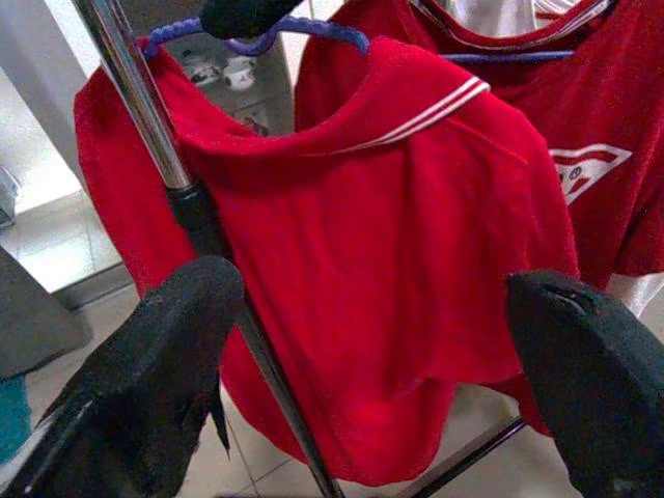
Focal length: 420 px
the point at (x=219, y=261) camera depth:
3.7 inches.
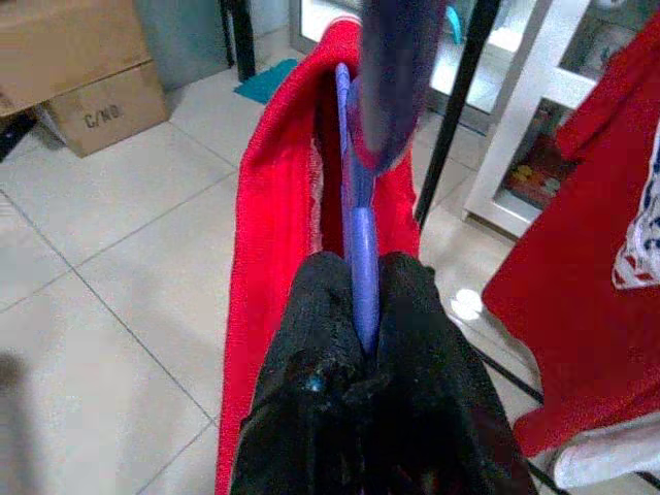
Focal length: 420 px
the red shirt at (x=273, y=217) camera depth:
5.5 inches.
